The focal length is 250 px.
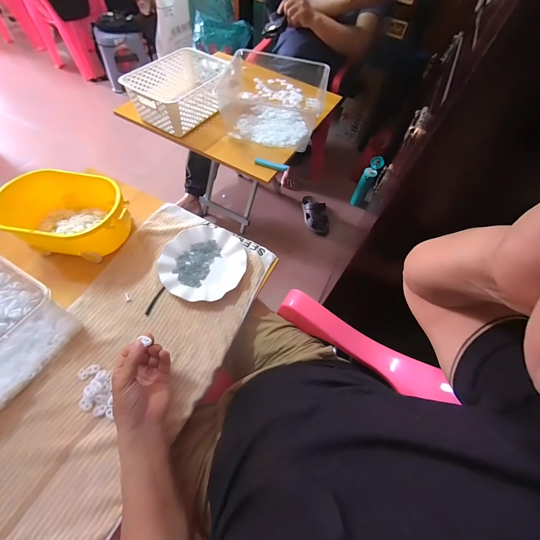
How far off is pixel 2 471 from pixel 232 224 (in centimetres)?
111.6

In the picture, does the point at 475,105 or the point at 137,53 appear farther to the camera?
the point at 137,53

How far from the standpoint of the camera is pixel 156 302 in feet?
1.677

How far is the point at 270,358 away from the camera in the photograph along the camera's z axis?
520mm

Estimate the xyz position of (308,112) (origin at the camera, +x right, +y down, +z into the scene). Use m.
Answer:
(0.139, -0.565, 0.891)

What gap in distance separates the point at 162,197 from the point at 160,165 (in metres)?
0.197

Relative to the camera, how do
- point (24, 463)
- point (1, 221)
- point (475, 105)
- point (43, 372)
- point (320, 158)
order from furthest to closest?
point (320, 158)
point (1, 221)
point (43, 372)
point (24, 463)
point (475, 105)

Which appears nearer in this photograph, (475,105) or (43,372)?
(475,105)

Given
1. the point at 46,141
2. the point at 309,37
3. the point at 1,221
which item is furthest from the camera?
the point at 46,141

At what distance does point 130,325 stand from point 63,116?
7.157 ft

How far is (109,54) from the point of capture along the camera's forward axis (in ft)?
5.469

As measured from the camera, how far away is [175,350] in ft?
1.536

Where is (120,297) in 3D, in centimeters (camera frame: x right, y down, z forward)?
(-31.0, 5.7, 51.5)

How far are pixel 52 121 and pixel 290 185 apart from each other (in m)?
1.765

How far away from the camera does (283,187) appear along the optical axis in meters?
1.398

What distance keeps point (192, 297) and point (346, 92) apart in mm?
1624

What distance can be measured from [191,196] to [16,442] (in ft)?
3.418

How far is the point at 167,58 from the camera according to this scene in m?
0.832

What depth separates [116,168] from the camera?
214.7 centimetres

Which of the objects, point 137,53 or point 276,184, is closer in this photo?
point 276,184

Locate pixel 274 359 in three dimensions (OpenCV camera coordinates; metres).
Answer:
(0.008, 0.186, 0.518)

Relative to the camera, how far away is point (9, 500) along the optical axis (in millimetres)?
354

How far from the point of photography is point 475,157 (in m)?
0.289
